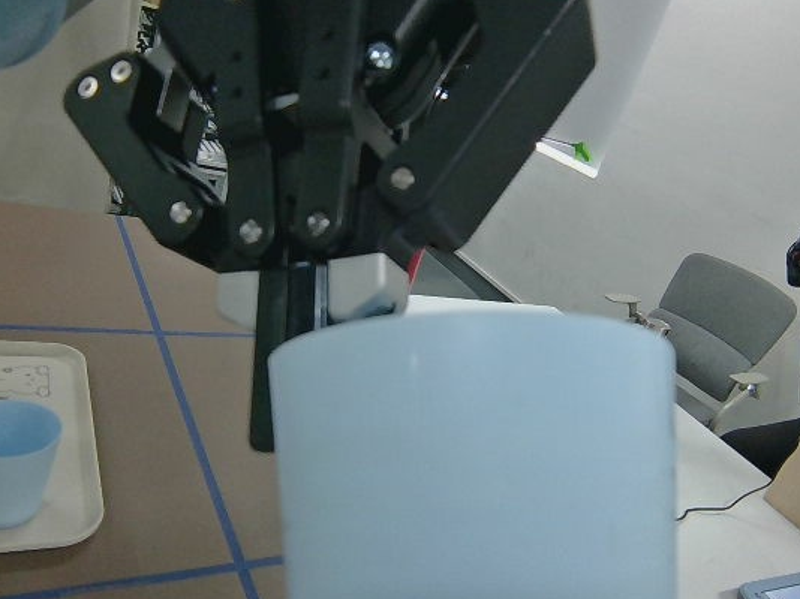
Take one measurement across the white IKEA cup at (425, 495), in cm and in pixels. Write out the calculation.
Actual span ≈ 7.6 cm
Opposite edges: (282, 497), (673, 493)
Span in the image = sqrt((673 - 282)^2 + (497 - 493)^2) = 391 px
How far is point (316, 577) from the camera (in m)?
0.128
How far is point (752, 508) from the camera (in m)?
1.216
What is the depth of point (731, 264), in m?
2.511
